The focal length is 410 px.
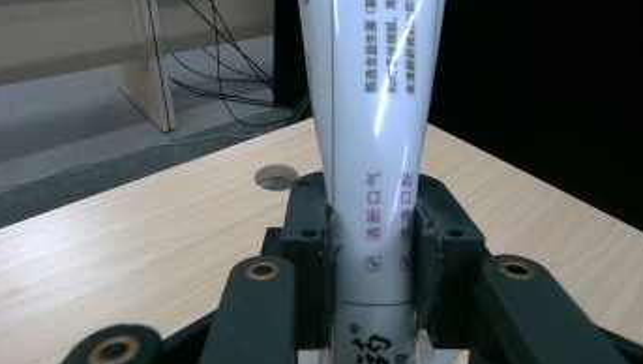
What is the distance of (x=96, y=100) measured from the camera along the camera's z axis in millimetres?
1868

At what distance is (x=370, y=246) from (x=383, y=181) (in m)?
0.013

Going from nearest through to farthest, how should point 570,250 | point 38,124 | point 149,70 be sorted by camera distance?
point 570,250 < point 149,70 < point 38,124

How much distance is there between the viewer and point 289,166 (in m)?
0.484

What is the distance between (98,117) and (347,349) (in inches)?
76.86

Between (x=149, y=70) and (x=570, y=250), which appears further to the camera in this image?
(x=149, y=70)

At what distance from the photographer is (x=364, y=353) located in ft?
0.261

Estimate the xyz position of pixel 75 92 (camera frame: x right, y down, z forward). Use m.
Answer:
(-1.148, -0.417, 1.917)

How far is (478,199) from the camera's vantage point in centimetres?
45.3

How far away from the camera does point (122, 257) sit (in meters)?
0.353

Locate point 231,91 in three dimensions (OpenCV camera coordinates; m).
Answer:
(-0.444, -0.452, 2.025)

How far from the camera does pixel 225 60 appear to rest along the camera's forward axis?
208.6 centimetres

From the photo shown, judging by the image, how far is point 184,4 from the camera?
1.487 meters

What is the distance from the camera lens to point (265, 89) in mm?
2069

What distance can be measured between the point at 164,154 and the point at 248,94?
59.6cm

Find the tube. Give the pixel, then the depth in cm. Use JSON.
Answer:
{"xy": [375, 100], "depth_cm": 7.5}

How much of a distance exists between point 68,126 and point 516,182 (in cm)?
175.8

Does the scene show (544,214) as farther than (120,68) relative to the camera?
No
